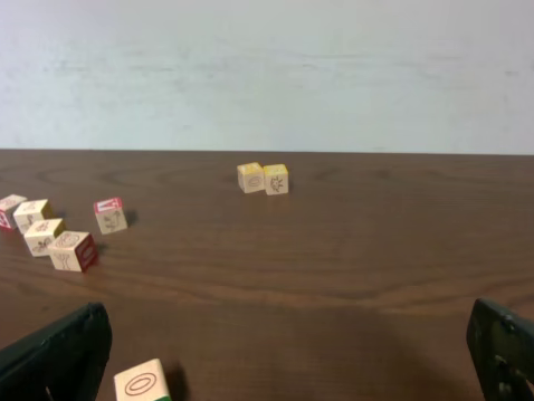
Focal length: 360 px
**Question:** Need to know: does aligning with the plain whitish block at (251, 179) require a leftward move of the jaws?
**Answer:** Yes

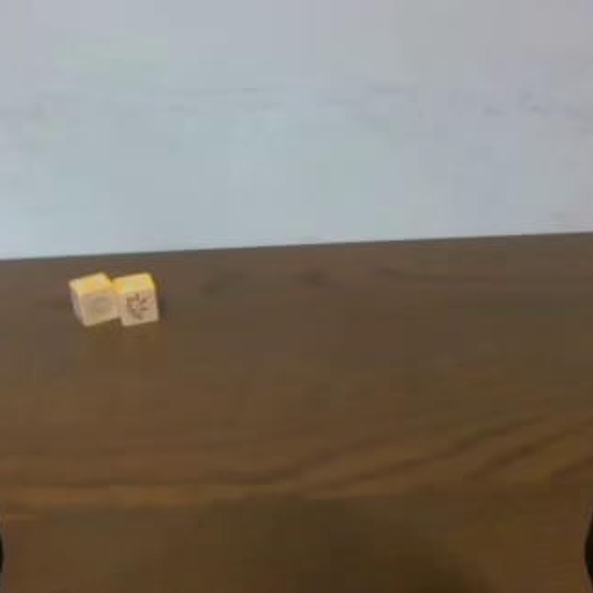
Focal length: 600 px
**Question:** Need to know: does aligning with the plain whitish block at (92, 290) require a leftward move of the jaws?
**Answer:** Yes

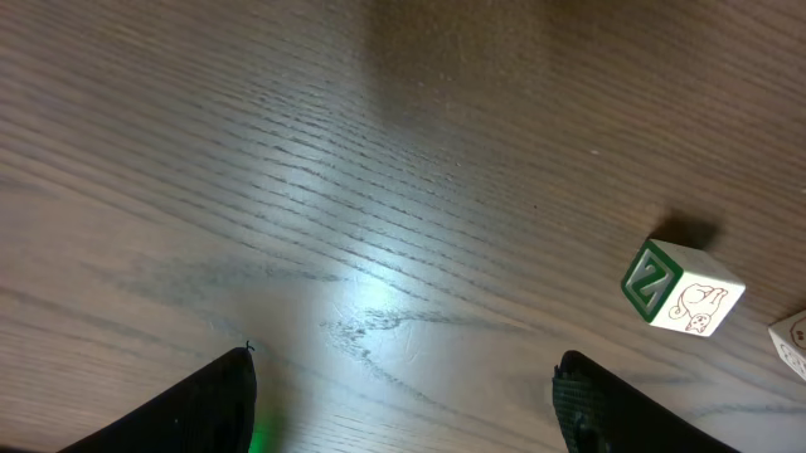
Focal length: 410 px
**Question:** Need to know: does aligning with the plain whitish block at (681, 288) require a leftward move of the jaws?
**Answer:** No

